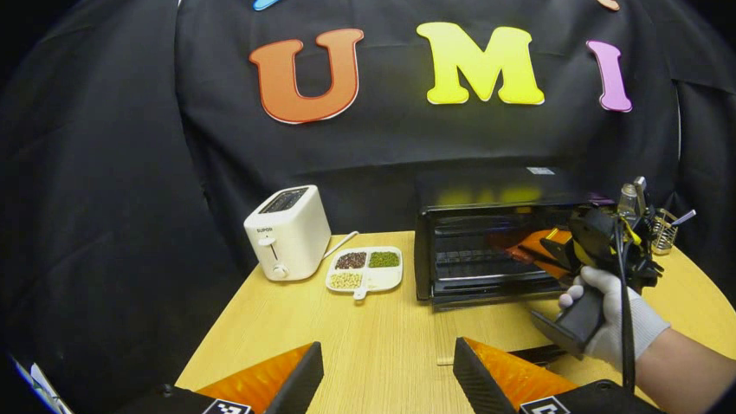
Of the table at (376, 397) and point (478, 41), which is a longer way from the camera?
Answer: point (478, 41)
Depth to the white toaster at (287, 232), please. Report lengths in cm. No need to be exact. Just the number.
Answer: 50
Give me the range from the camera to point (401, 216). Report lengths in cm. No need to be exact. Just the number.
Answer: 75
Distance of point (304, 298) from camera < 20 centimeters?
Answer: No.
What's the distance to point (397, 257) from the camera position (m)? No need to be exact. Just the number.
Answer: 0.56
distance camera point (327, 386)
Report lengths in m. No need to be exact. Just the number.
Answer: 0.30
